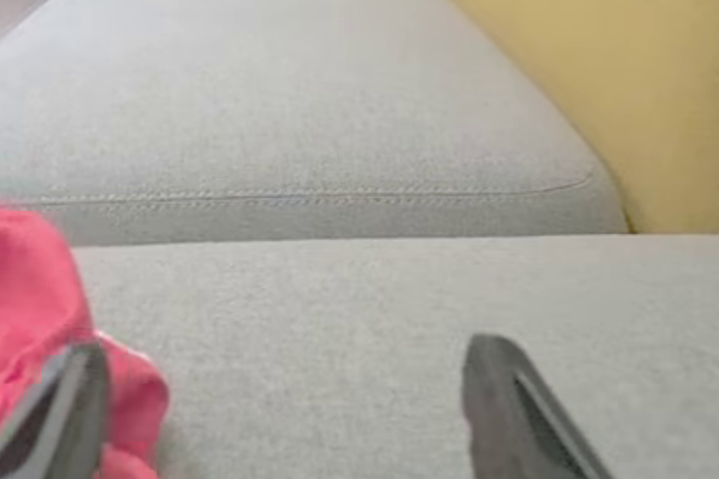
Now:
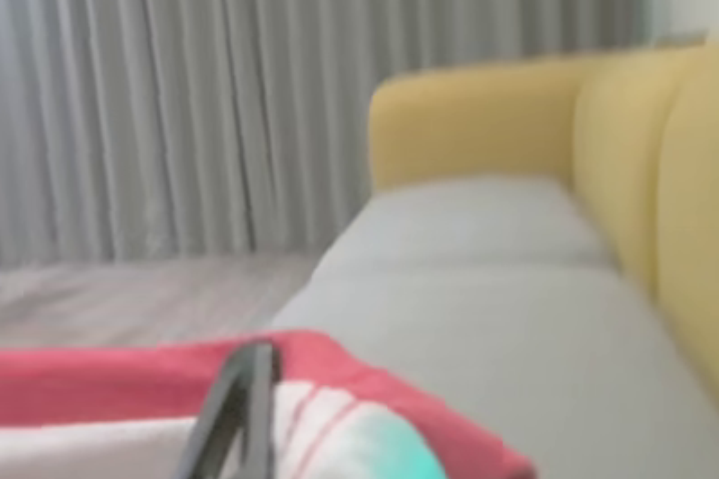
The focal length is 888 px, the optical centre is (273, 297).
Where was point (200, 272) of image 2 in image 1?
out of view
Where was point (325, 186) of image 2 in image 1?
out of view
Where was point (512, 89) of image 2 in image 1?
out of view
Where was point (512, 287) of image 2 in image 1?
out of view
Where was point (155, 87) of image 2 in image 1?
out of view
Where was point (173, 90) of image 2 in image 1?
out of view
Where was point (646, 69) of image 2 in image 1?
out of view
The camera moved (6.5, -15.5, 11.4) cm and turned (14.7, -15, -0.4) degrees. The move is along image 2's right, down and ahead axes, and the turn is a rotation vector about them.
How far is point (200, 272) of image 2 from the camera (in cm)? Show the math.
In image 1: out of view, so can't triangulate
Estimated depth: about 343.6 cm
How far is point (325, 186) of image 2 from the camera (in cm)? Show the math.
In image 1: out of view, so can't triangulate
Estimated depth: about 358.9 cm
